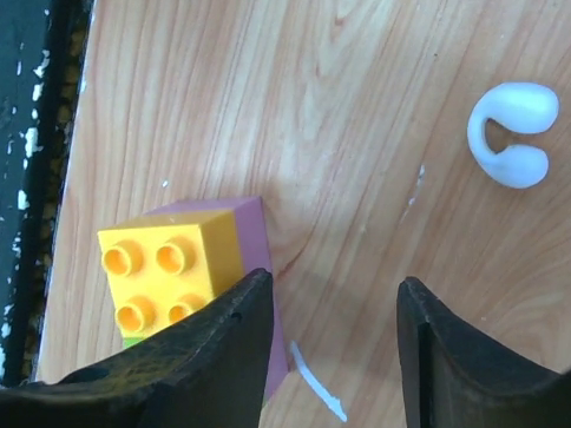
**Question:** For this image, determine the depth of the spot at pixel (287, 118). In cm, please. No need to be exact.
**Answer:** 16 cm.

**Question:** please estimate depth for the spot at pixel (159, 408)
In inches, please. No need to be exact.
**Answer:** 3 in.

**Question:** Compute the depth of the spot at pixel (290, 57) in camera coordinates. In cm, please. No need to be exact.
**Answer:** 15 cm.

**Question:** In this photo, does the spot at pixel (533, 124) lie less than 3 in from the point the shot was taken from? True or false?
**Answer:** False.

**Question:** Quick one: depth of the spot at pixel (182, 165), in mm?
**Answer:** 175 mm.

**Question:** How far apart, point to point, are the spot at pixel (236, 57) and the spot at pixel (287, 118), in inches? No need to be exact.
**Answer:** 1 in.

